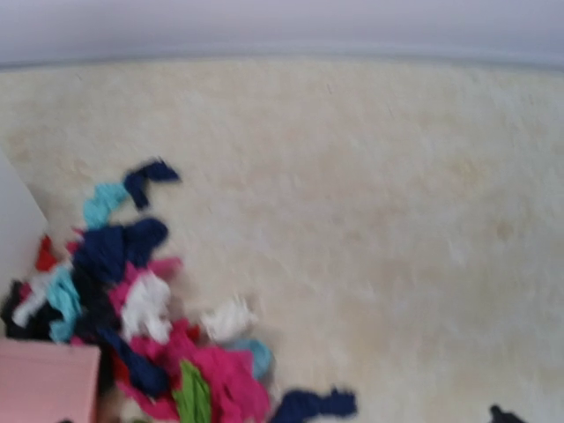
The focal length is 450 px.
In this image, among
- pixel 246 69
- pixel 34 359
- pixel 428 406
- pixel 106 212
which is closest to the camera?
pixel 428 406

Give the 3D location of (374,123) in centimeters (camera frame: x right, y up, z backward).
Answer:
(10.8, 9.7, -48.7)

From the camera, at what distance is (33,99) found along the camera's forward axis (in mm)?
639

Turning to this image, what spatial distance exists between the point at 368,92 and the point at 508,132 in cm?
16.6

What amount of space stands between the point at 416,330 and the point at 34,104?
618 mm

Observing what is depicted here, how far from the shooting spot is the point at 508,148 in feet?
1.438

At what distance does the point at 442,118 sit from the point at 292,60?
214 millimetres

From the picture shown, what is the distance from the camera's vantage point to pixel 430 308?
0.361m

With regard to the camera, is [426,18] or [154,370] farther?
[426,18]

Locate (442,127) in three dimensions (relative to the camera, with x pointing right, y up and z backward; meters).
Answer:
(0.180, 0.092, -0.468)

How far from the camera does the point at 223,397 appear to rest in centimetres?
30.4

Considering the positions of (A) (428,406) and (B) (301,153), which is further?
(B) (301,153)

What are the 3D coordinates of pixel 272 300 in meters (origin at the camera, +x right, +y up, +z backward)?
(-0.004, -0.077, -0.390)

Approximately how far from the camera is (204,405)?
29.4 cm

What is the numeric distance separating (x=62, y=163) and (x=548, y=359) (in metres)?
0.570

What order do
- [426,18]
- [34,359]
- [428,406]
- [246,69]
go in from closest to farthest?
[428,406], [34,359], [426,18], [246,69]

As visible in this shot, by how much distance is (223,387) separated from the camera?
12.08 inches

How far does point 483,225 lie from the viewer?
1.296 feet

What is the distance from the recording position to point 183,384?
0.988 ft

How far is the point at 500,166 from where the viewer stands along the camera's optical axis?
0.427 meters

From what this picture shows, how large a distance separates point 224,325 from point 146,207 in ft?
0.570

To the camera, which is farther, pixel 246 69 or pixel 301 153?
pixel 246 69

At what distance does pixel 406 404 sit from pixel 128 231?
0.993 ft
